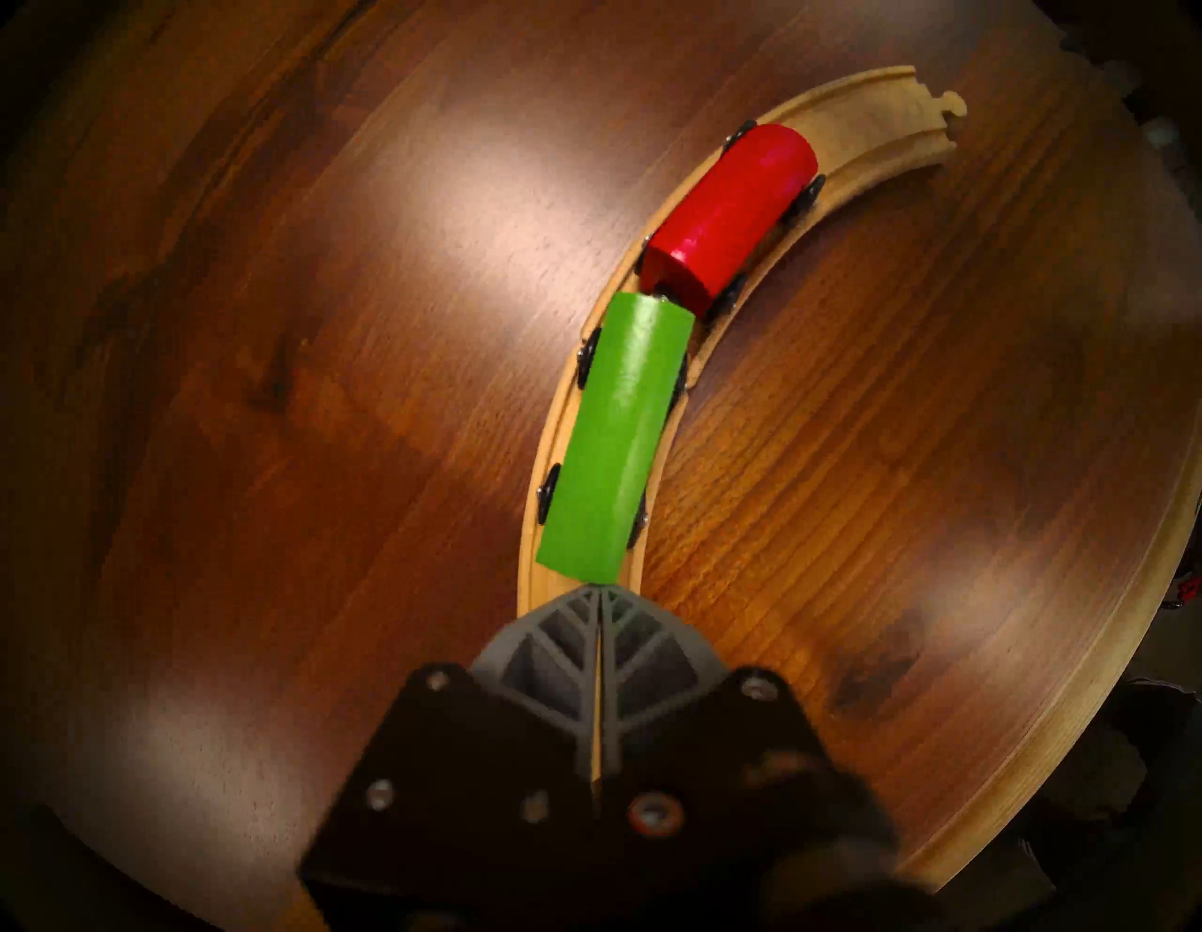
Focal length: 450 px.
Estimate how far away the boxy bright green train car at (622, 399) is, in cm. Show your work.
Real size ≈ 7.9 cm
Edge pixels: (568, 576), (655, 297)
Size in pixels = √((655 - 568)² + (576 - 297)²) = 292 px
Distance from the camera = focal length × real size / size in pixels = 450 × 7.9 / 292 = 12.2 cm
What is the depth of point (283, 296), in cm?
15.4
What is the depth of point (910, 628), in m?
0.158
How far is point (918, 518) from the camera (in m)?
0.156
